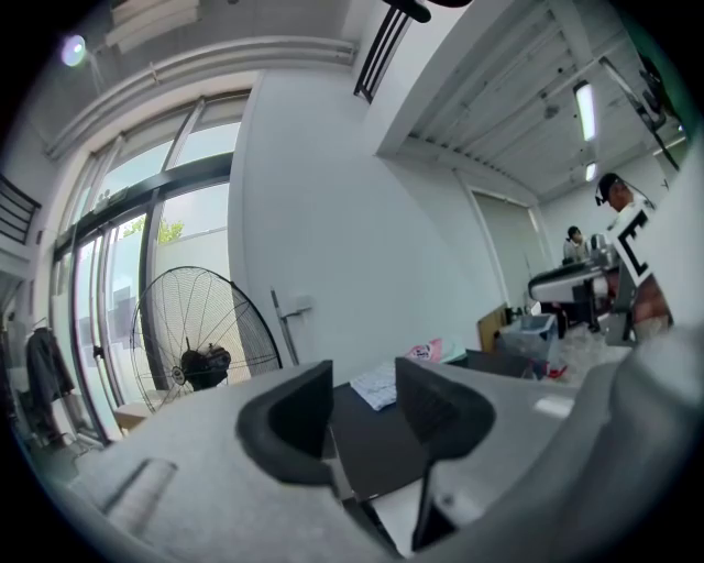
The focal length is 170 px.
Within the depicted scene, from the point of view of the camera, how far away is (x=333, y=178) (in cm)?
108.0

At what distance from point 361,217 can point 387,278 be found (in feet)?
1.484

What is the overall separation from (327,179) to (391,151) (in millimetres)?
695

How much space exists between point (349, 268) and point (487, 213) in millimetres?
2307

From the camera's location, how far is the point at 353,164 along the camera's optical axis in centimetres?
116.1

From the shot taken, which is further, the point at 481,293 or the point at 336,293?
the point at 481,293

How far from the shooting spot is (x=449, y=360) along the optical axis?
1.726ft

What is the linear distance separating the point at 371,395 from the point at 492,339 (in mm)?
1463

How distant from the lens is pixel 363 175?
3.823 feet

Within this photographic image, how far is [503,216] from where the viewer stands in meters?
2.154

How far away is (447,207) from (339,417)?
1.739m

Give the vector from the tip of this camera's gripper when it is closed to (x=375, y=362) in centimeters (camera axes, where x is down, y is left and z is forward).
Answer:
(44.9, -9.1, 82.1)

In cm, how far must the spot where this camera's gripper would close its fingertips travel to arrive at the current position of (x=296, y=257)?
89.6

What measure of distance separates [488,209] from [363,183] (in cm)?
210.4

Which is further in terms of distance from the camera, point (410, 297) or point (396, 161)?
point (396, 161)

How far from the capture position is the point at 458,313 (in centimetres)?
120.4

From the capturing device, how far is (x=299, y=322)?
0.852m

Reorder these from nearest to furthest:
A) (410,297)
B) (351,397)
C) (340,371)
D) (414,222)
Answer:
(351,397)
(340,371)
(410,297)
(414,222)

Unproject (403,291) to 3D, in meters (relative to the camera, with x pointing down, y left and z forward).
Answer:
(0.088, -0.292, 1.076)

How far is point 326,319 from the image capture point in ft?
2.946

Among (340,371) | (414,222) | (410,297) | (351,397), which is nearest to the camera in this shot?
(351,397)

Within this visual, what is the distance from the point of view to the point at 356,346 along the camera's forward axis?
0.917m

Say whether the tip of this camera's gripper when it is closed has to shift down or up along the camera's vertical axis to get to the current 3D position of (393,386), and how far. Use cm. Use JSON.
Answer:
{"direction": "down", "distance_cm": 30.0}

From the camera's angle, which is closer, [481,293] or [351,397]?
[351,397]

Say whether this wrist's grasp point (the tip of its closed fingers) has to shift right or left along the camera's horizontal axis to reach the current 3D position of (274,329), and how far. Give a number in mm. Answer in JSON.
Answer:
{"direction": "left", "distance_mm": 451}

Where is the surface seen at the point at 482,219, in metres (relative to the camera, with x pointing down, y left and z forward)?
(-0.677, -1.402, 1.581)

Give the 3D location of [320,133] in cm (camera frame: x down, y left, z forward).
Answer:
(-123.9, 32.7, 113.0)
